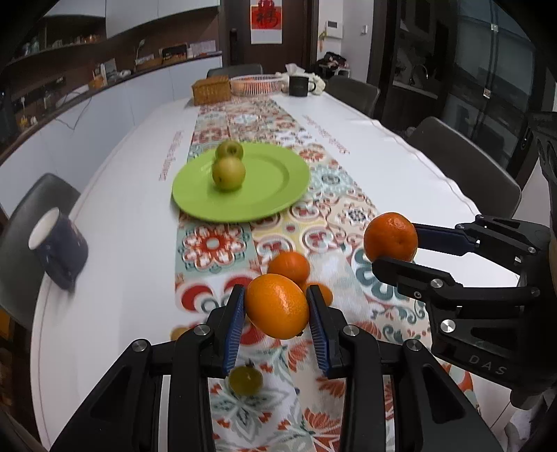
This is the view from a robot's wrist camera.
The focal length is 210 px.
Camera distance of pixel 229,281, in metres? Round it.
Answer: 0.22 m
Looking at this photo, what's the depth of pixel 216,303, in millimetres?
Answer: 205 mm
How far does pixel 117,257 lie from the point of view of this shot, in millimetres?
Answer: 239 mm
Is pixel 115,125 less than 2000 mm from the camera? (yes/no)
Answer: yes
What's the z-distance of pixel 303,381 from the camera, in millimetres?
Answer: 155 mm
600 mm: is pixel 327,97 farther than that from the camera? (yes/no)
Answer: yes
